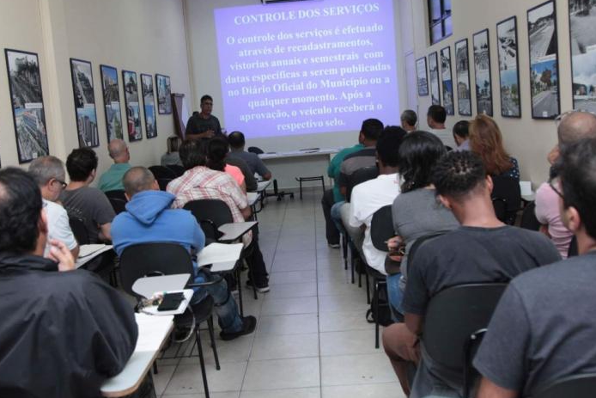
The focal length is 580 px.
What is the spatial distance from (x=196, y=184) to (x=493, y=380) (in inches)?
121

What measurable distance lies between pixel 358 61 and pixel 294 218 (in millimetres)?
3875

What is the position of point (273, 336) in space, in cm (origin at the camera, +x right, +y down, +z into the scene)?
(-16, 90, 380)

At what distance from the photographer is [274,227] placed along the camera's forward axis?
7360mm

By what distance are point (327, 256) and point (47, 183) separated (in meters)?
3.07

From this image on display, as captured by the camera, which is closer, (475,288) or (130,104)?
(475,288)

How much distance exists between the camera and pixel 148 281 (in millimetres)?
2592

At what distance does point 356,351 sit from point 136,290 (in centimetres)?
152

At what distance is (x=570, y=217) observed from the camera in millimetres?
1221

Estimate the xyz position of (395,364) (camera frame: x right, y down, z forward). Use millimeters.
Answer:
(412, 701, 2474)

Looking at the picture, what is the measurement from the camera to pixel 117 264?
14.3 feet

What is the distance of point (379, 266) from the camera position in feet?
10.9

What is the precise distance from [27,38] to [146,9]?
3.61m

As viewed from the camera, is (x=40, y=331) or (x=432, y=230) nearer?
(x=40, y=331)

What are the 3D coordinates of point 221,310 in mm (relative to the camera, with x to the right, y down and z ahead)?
(-485, 703, 3627)

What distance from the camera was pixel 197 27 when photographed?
10338mm

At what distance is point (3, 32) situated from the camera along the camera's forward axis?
4088 millimetres

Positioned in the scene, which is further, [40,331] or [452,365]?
[452,365]

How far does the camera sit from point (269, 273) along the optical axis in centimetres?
526

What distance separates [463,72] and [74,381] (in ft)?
19.8

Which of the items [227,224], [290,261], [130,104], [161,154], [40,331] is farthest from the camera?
[161,154]

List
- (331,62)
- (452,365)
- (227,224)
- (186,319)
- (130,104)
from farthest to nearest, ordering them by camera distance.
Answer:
(331,62), (130,104), (227,224), (186,319), (452,365)

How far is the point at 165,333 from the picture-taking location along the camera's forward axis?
190cm
